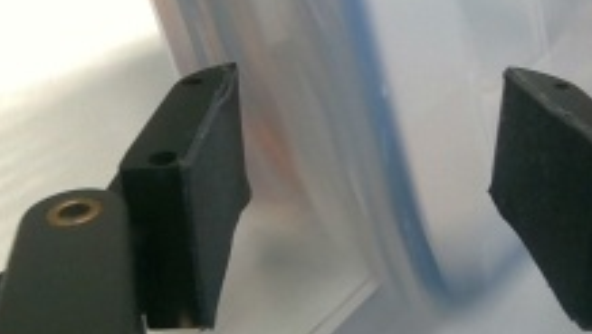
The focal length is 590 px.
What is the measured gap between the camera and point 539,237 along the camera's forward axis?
101 mm

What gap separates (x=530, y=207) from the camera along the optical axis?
105mm

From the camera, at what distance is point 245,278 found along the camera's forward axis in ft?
1.166

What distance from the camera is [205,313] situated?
9.0cm

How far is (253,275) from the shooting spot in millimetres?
358

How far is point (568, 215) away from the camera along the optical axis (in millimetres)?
89

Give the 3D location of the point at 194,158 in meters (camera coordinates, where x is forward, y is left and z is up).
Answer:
(0.085, 0.014, 0.001)

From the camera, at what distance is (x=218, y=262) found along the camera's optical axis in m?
0.097

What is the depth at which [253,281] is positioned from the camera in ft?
1.169

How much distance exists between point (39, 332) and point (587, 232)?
72mm

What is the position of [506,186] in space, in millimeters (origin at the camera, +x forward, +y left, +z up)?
(121, -44, -4)

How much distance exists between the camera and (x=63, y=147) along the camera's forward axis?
0.375 metres

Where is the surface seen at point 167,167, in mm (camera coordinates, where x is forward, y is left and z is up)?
(82, 17, 0)
